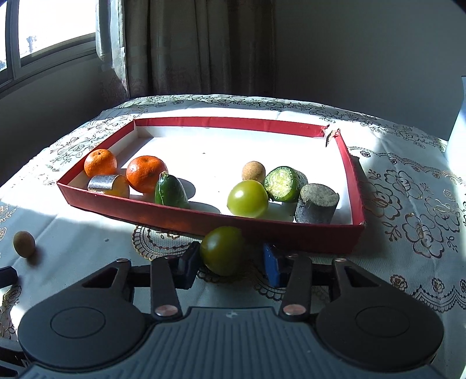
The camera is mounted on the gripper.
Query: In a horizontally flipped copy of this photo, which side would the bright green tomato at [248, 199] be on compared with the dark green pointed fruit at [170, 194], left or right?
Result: left
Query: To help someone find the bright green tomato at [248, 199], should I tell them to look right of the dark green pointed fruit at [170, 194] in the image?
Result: yes
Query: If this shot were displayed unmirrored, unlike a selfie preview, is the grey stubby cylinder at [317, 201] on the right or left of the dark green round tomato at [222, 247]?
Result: right
